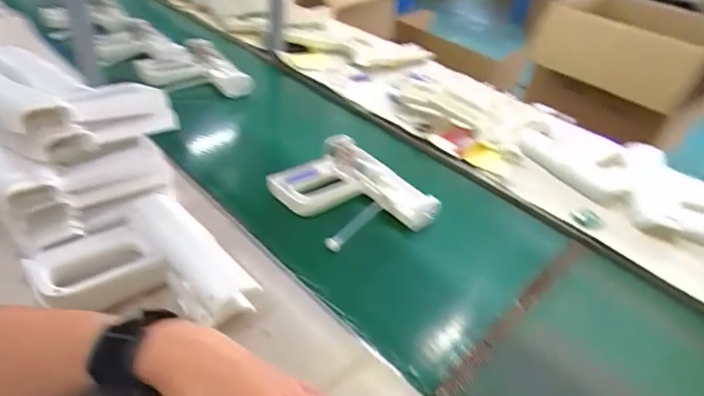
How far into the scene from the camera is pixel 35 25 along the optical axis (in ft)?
3.784

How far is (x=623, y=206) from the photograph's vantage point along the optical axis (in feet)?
2.509

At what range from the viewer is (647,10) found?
55.92 inches

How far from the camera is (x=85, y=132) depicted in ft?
1.763

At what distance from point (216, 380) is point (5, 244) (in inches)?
18.69

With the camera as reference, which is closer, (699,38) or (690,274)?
(690,274)

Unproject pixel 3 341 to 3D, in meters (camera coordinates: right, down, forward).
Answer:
(-0.255, 0.105, 0.331)

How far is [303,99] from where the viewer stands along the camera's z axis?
105.3 centimetres

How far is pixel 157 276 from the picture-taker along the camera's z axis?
1.728 feet

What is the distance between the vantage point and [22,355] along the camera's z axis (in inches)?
13.08

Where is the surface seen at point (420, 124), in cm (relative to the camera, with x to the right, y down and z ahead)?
(14.3, -15.5, 94.8)

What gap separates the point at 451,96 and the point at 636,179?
390 mm

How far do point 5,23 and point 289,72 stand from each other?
0.683m

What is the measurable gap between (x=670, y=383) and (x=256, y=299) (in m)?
0.534

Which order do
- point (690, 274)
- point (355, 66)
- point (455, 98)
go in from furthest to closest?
point (355, 66) → point (455, 98) → point (690, 274)

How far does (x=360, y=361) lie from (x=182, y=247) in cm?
25.5

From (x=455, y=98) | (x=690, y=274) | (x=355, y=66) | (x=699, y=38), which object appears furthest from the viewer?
(x=699, y=38)

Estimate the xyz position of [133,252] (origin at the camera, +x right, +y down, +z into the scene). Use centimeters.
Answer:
(-26.6, 6.6, 55.0)

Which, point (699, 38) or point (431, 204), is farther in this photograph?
point (699, 38)

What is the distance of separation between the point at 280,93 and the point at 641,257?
0.817m

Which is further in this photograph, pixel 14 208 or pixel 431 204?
pixel 431 204

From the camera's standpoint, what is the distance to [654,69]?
125.5 cm

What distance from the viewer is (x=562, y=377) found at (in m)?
0.595
